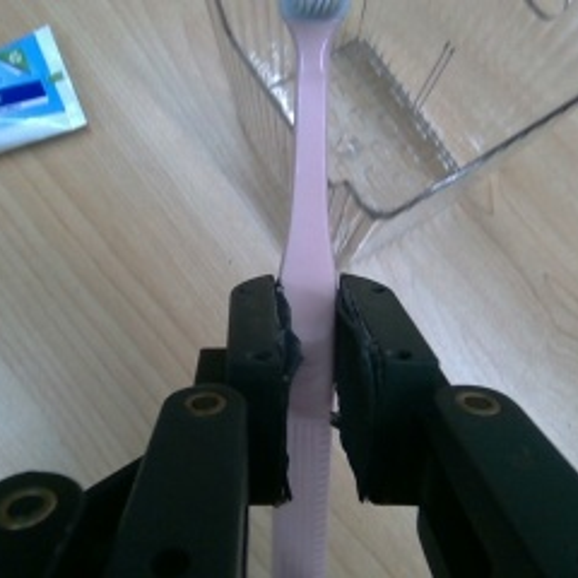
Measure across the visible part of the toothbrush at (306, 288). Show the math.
Actual size ≈ 1.0 cm
Endpoints: (283, 288), (336, 289)
Size in pixels = √((336 − 283)² + (289 − 288)²) = 53 px
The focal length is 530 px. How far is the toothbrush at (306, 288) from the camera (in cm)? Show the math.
Depth = focal length × actual size ÷ size in pixels = 530 × 1.0 ÷ 53 = 10.0 cm
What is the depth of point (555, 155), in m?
0.256
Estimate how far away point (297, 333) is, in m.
0.100
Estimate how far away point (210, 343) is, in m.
0.250
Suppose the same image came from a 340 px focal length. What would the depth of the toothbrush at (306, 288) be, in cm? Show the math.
Depth = focal length × actual size ÷ size in pixels = 340 × 1.0 ÷ 53 = 6.4 cm
